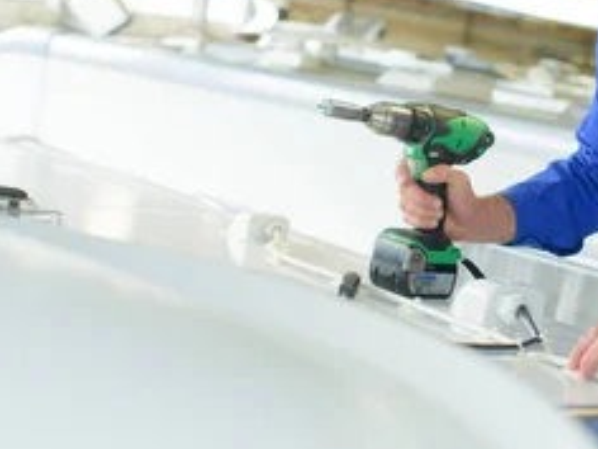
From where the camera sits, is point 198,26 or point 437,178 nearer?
point 437,178

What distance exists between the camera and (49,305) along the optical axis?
589 mm

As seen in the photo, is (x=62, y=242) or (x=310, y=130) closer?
(x=62, y=242)

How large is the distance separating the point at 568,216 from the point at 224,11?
16.9 metres

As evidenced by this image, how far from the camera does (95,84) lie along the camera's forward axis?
13.4ft

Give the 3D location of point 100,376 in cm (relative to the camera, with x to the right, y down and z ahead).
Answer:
(-9, 7, 52)

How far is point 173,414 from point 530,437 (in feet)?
0.50

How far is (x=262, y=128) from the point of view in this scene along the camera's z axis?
3450 millimetres

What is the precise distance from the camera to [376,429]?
19.4 inches

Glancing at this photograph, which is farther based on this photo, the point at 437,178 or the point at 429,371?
the point at 437,178

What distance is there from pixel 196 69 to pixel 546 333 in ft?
8.43

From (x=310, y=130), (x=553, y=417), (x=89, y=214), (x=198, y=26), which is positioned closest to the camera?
(x=553, y=417)

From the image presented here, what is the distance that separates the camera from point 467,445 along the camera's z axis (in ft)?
1.56

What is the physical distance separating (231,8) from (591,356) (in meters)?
17.5

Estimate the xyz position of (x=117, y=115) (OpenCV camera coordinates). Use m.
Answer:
(-0.62, -0.38, 4.03)

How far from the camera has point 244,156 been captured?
3.52 meters

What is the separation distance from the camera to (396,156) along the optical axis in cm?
299

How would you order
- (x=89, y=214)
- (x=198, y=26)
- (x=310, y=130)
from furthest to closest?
(x=198, y=26) > (x=310, y=130) > (x=89, y=214)

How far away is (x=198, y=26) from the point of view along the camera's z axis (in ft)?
50.4

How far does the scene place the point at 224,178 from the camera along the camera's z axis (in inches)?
141

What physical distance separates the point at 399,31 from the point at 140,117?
610 inches

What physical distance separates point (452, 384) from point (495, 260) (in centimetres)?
216

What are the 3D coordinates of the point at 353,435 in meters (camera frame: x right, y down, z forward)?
(0.02, 0.09, 0.49)
